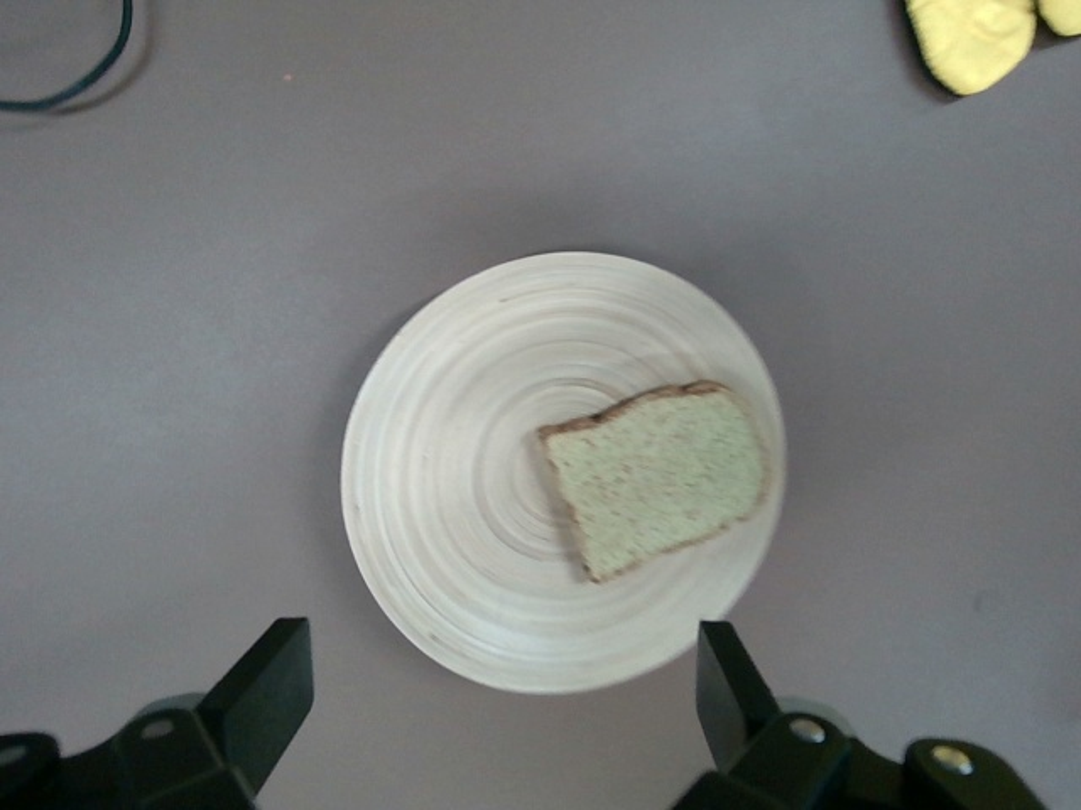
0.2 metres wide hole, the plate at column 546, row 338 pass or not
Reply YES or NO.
NO
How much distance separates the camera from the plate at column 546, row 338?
43.9 centimetres
